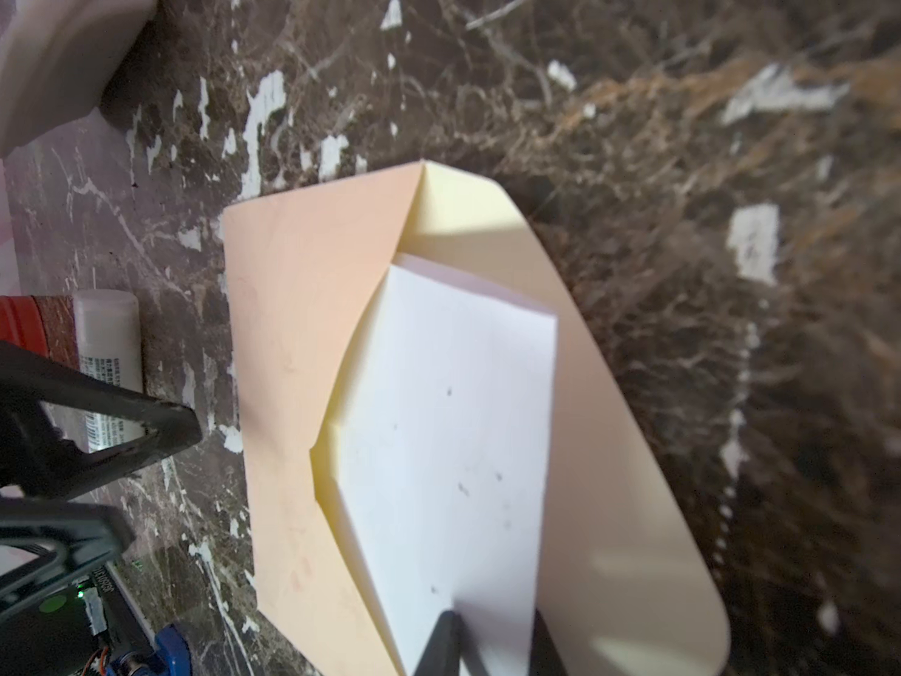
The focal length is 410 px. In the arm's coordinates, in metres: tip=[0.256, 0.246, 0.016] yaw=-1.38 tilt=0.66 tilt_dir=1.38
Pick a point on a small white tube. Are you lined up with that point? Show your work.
Small white tube: pixel (109, 360)
Going straight down, the gripper lands at: (484, 598)
Gap right in the image ≈ -0.235 m
Gap up in the image ≈ 0.023 m
Image right, in the arm's axes = (cos(yaw), sin(yaw)) = (cos(-1.38), sin(-1.38)) = (0.190, -0.982)
Image up, in the arm's axes = (-sin(yaw), cos(yaw)) = (0.982, 0.190)
Move = gap right × image right + gap up × image up = -0.235 × (0.190, -0.982) + 0.023 × (0.982, 0.190) = (-0.022, 0.235) m
Target = tip + move = (0.256, 0.246) + (-0.022, 0.235) = (0.234, 0.481) m
Distance to move = √((-0.022)² + 0.235²) = 0.236 m
Lined up (within 0.02 m)? 0.236 ≥ 0.02, so no
